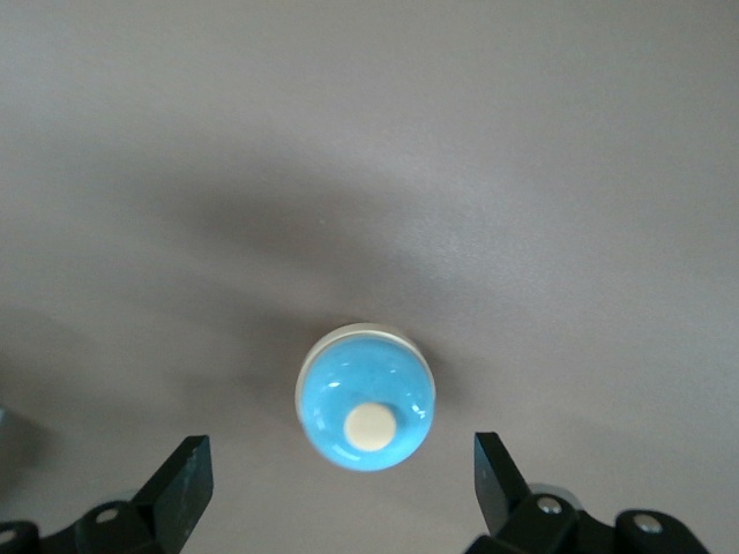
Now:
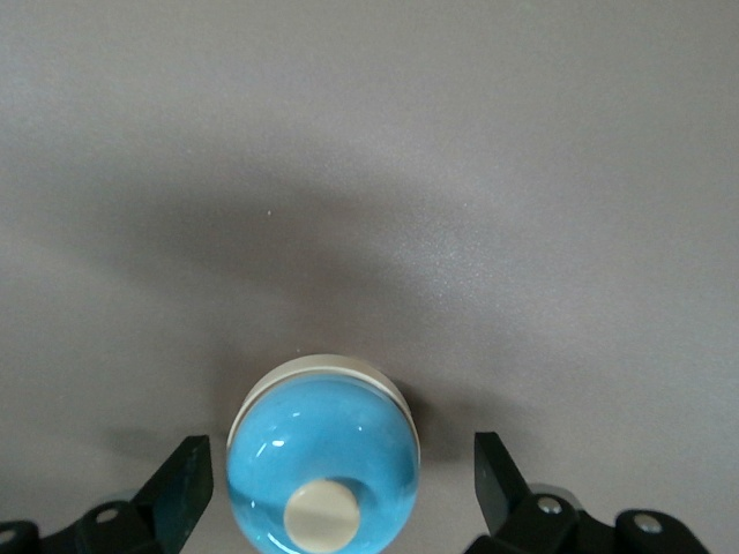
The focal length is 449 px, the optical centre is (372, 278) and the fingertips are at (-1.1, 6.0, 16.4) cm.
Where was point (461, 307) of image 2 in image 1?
[462, 286]
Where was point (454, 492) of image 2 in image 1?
[460, 424]
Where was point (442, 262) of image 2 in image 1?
[448, 254]
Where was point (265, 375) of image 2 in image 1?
[317, 338]
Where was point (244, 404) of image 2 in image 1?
[307, 359]
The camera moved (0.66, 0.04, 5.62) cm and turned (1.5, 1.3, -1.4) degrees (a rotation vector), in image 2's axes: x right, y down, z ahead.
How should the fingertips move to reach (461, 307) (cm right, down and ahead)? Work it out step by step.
Same point in image 1: (462, 286)
Lens distortion: small
Corrected for the turn = (462, 286) rotated by (-1.5, -1.3, 1.4) degrees = (451, 300)
Shift in x = 451 - 461 = -10 px
Pixels from centre = 451 - 372 = 79 px
Depth = (focal length * move right - pixels from centre * move ahead) / shift = (449 * 0.66 - 79 * 5.62) / (-10) = (296.34 - 443.98) / (-10) = -147.64 / (-10) = 14.8 cm
Right of the camera = (x - centre x) * depth / focal length = (461 - 372) * 14.8 / 449 = 2.9 cm
Down from the camera = (y - centre y) * depth / focal length = (307 - 278) * 14.8 / 449 = 1.0 cm
Offset = (right, down, depth) - fingertips = (2.9, 1.0, 14.8) - (-1.1, 6.0, 16.4) = (4.0, -5.0, -1.6) cm
Between the fingers? no
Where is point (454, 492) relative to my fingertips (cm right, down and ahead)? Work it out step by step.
Same point in image 1: (460, 424)
Lens distortion: small
Corrected for the turn = (460, 424) rotated by (-1.5, -1.3, 1.4) degrees = (446, 438)
Shift in y = 438 - 492 = -54 px
Pixels from centre = 438 - 278 = 160 px
Depth = (focal length * move down - pixels from centre * move ahead) / shift = (449 * 0.04 - 160 * 5.62) / (-54) = (17.96 - 899.2) / (-54) = -881.24 / (-54) = 16.3 cm
Right of the camera = (x - centre x) * depth / focal length = (454 - 372) * 16.3 / 449 = 3.0 cm
Down from the camera = (y - centre y) * depth / focal length = (492 - 278) * 16.3 / 449 = 7.8 cm
Offset = (right, down, depth) - fingertips = (3.0, 7.8, 16.3) - (-1.1, 6.0, 16.4) = (4.1, 1.8, -0.1) cm
Between the fingers? no
